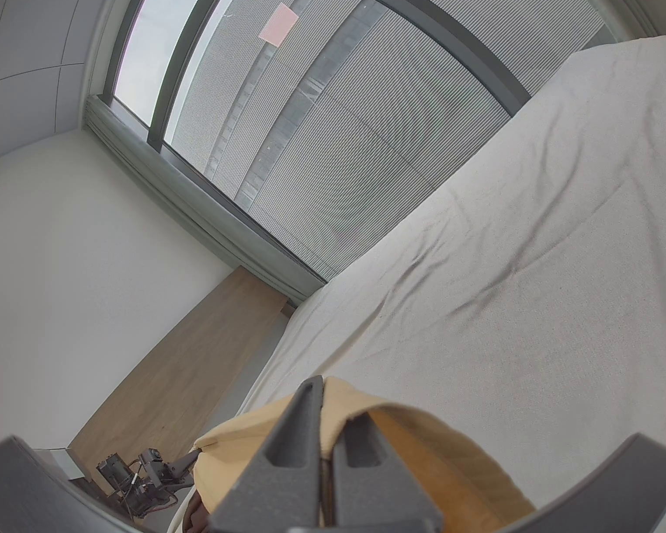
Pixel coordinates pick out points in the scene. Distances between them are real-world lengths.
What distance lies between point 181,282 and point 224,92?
1.120m

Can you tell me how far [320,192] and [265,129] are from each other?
46.0 cm

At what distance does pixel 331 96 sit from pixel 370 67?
8.75 inches

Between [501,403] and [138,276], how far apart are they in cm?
148.6

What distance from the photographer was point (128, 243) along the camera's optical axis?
1.040m

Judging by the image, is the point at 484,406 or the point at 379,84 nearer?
the point at 484,406

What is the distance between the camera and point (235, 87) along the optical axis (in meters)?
0.963

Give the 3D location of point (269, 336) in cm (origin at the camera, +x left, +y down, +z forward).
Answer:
(36.7, 40.4, 125.6)

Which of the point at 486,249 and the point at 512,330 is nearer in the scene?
the point at 512,330

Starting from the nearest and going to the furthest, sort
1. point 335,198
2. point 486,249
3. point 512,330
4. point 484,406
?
point 484,406 → point 512,330 → point 486,249 → point 335,198

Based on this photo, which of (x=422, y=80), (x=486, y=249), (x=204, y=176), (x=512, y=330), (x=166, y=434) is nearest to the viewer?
(x=512, y=330)

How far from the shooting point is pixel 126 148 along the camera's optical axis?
107.4cm

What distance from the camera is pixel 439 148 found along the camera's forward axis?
35.45 inches

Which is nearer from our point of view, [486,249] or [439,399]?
[439,399]

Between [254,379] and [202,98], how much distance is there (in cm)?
162.8

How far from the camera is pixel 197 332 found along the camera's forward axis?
1.001 metres

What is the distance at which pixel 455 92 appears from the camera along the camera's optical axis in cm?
75.6

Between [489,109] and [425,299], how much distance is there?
95.3 centimetres

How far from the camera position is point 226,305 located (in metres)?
1.187

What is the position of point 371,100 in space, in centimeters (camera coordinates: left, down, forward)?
(-18.1, -74.7, 87.3)

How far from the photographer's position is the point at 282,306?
55.14 inches

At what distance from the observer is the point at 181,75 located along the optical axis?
3.160 feet

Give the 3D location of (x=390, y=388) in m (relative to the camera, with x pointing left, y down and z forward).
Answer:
(-0.096, 0.200, 0.340)
